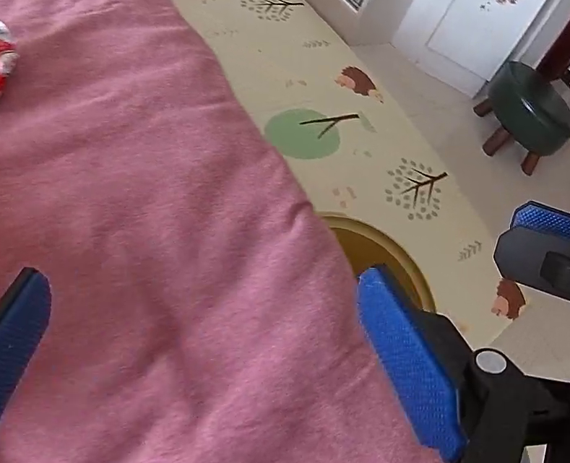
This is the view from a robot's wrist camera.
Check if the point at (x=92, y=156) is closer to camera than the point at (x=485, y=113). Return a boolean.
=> True
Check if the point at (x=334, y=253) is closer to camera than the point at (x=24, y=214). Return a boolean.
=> False
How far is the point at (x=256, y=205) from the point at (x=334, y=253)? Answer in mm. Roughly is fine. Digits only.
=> 57
